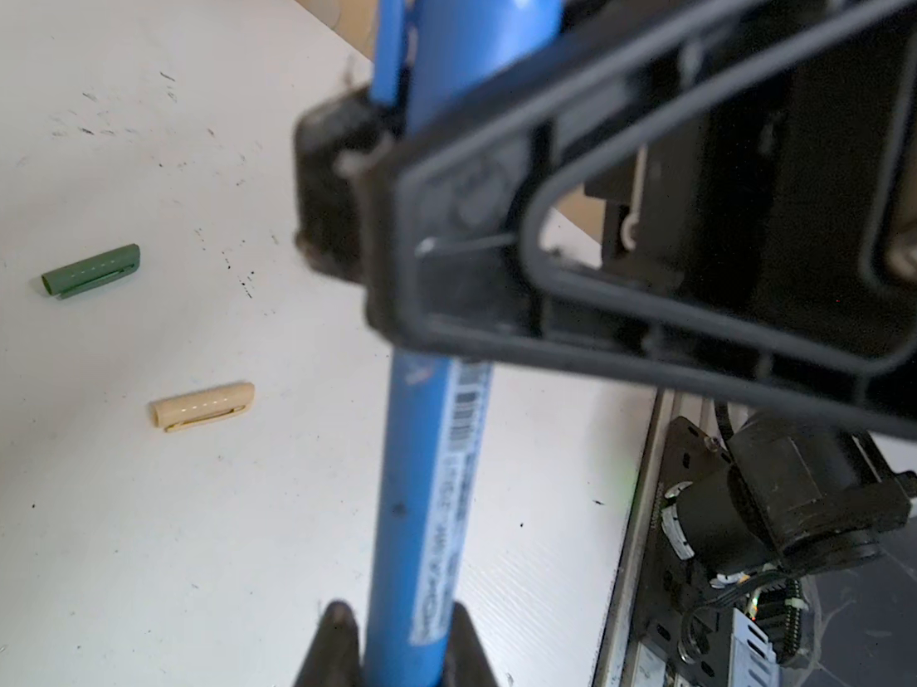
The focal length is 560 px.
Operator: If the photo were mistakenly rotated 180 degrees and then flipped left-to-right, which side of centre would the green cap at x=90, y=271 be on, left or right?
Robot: left
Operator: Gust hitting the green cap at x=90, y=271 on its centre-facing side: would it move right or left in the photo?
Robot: left
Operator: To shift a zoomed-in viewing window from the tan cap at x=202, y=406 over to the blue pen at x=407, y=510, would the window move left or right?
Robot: right
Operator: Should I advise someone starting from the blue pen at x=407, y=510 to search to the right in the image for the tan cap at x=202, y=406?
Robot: no
